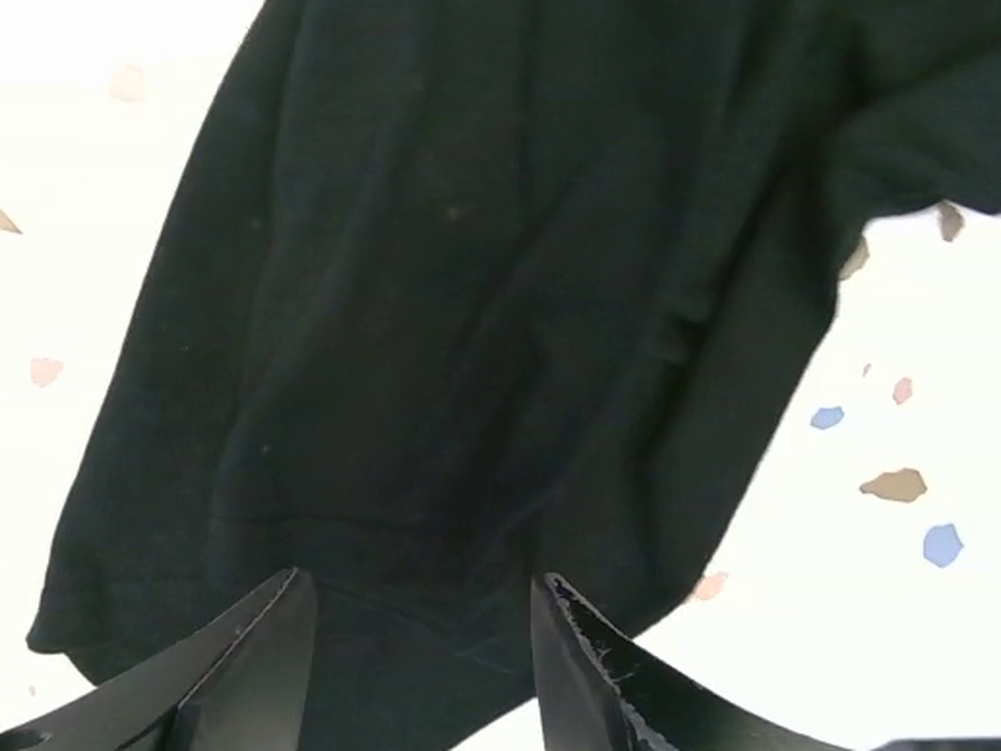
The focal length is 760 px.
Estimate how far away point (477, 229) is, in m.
0.181
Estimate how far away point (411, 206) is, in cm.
18.0
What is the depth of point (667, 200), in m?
0.173
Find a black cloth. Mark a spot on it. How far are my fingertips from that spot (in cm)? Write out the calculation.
Where the fingertips would meet: at (419, 586), depth ≈ 14.8 cm
Black cloth: at (485, 308), depth ≈ 18.9 cm
Forward = object depth − fingertip depth = 18.9 − 14.8 = 4.1 cm
Right of the fingertips ≈ 1.4 cm
Down from the fingertips ≈ -6.2 cm
Total distance = √(forward² + right² + down²) = √(4.1² + 1.4² + (-6.2)²) = 7.6 cm
